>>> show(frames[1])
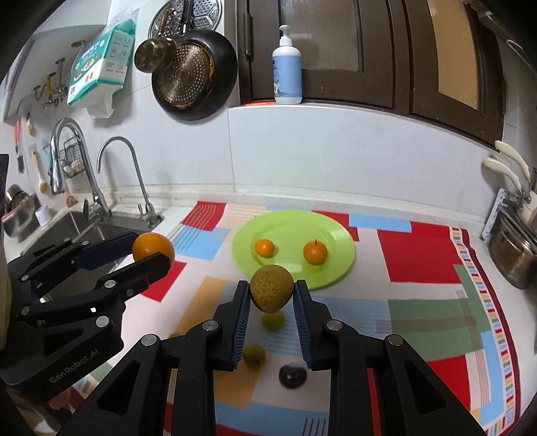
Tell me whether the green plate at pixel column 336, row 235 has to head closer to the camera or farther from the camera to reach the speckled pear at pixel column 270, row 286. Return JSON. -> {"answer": "closer"}
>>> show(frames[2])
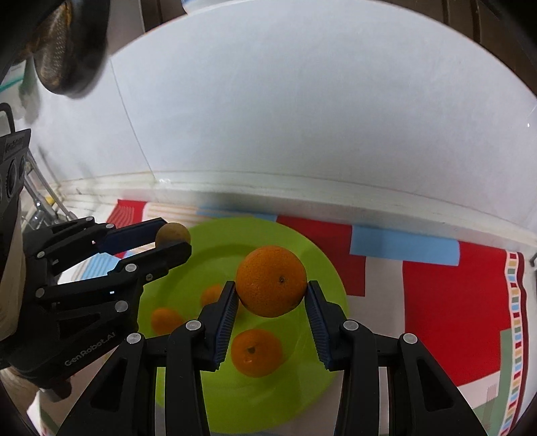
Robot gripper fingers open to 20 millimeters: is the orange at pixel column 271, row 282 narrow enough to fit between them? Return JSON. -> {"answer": false}
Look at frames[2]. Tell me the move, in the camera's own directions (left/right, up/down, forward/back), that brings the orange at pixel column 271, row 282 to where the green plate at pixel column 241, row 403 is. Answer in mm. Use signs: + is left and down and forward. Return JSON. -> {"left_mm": 24, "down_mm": 115, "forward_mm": 26}
